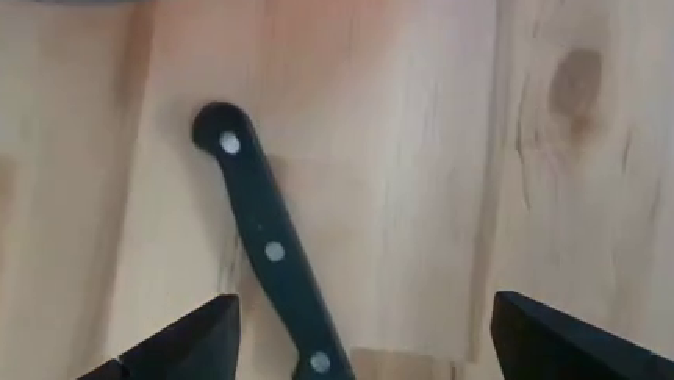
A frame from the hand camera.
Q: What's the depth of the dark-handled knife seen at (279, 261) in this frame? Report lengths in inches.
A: 6.8 inches
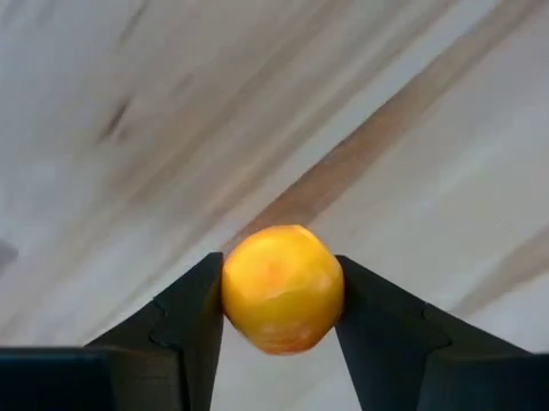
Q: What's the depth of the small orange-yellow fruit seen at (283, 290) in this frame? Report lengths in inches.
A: 3.3 inches
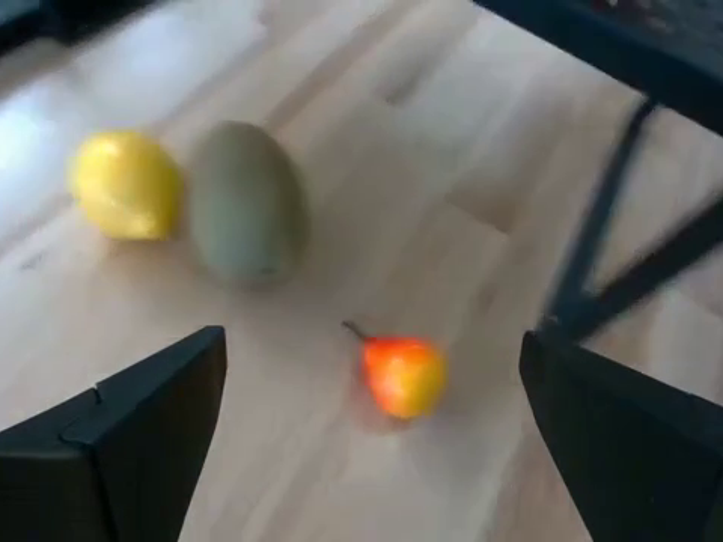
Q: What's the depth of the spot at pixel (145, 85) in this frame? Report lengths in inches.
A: 10.2 inches
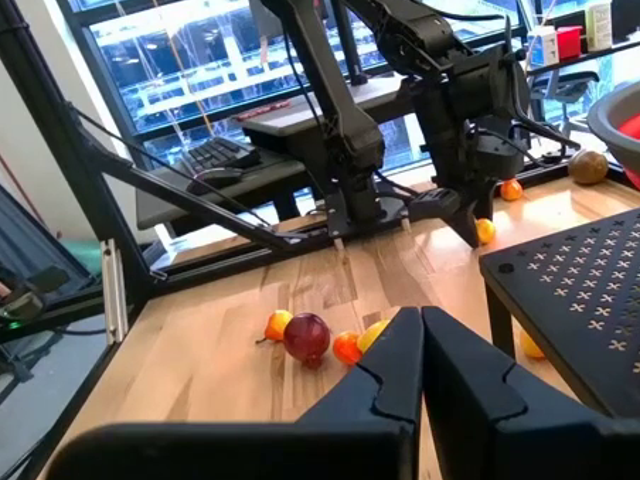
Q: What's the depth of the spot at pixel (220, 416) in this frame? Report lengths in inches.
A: 17.2 inches
